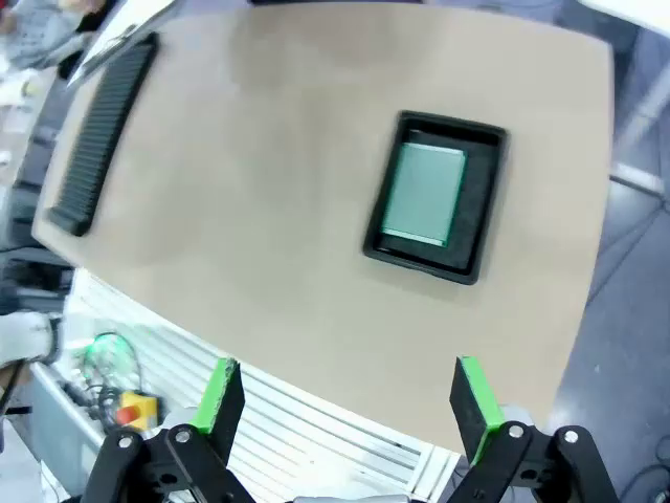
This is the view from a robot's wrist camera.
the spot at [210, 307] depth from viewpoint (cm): 55.0
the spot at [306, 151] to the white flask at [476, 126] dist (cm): Not in this picture
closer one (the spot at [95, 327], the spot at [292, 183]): spot at [292, 183]
